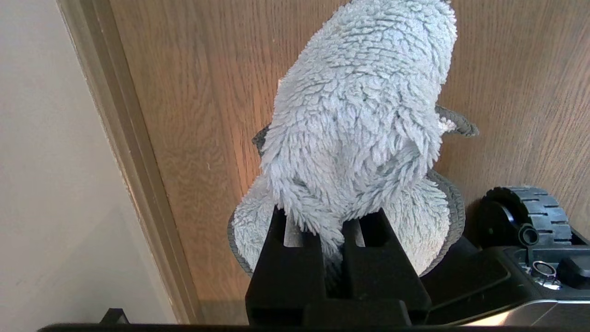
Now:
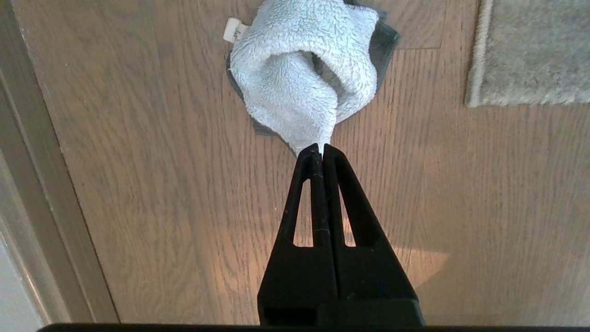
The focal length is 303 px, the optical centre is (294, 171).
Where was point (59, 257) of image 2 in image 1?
[109, 72]
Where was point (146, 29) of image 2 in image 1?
out of view
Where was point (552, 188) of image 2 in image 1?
[497, 16]
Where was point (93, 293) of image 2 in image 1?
[134, 117]
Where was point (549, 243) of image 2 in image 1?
[496, 72]
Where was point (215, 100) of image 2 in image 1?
out of view
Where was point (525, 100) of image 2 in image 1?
out of view
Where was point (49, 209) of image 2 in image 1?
[100, 30]
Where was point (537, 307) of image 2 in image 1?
[489, 138]
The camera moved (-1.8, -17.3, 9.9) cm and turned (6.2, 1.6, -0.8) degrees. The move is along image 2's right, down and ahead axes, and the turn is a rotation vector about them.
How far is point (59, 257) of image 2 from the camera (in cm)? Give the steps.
Same point in image 1: (109, 72)
Lens distortion: small
Corrected for the turn = (109, 72) rotated by (-6.2, -1.6, 0.8) degrees = (104, 103)
Parallax in y = 103 - 257 = -154 px
Pixels from centre = 103 - 171 = -68 px
Depth = (focal length * move down - pixels from centre * move ahead) / parallax = (303 * (-17.3) - (-68) * 9.9) / (-154) = (-5241.9 - (-673.2)) / (-154) = -4568.7 / (-154) = 29.7 cm
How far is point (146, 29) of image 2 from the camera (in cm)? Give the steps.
Same point in image 1: out of view, so can't triangulate
Depth by eye: about 25.1 cm
